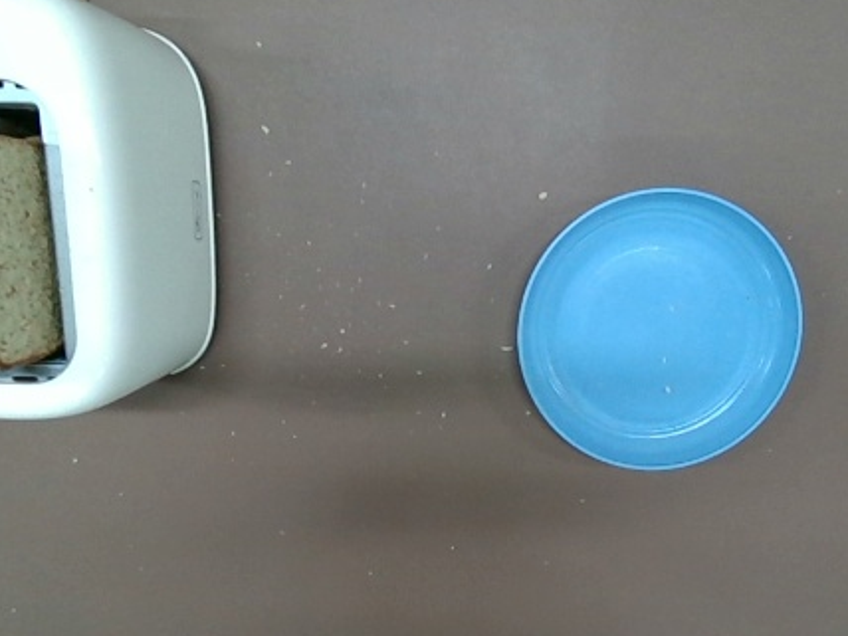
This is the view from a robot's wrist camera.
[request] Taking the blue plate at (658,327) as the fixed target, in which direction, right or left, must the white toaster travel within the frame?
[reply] Right.
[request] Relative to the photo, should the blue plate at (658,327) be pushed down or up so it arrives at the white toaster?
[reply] Up.
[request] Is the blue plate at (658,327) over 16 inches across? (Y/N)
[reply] N.
